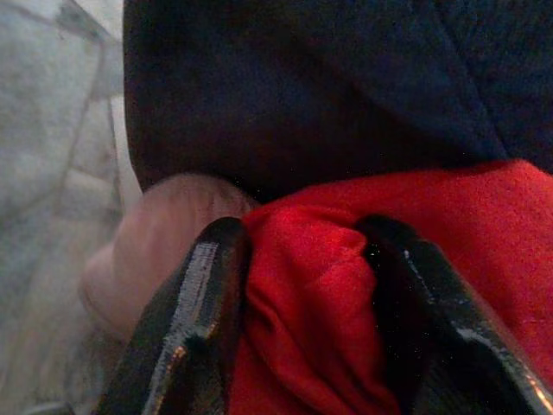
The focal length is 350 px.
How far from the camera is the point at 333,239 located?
82 millimetres

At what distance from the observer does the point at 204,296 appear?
63mm

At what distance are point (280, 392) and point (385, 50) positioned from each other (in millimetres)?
82

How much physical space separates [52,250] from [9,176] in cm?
12.4

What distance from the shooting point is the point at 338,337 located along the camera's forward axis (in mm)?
73

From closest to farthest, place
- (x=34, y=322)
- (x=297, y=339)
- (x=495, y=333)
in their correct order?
(x=495, y=333), (x=297, y=339), (x=34, y=322)

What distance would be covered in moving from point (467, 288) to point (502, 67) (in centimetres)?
4.9

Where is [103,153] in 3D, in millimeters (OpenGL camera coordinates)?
(-290, 88, -573)

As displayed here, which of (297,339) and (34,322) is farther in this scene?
(34,322)

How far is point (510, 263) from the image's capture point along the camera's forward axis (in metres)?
0.082

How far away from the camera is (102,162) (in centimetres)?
57.0

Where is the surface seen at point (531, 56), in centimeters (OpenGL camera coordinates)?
(5.4, 3.2, -7.3)

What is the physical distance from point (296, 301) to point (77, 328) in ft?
1.723

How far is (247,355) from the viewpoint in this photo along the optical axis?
84 millimetres

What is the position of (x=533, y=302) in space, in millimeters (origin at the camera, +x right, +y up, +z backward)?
(60, -22, -81)

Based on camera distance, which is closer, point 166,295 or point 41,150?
point 166,295

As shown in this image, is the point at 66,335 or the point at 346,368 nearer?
the point at 346,368

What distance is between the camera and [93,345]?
495mm

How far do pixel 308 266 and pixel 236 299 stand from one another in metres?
0.017

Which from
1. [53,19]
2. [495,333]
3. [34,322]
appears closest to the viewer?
[495,333]

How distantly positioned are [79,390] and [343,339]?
54.2 centimetres

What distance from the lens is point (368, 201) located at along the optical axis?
0.344 feet

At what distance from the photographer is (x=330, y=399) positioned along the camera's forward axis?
75mm
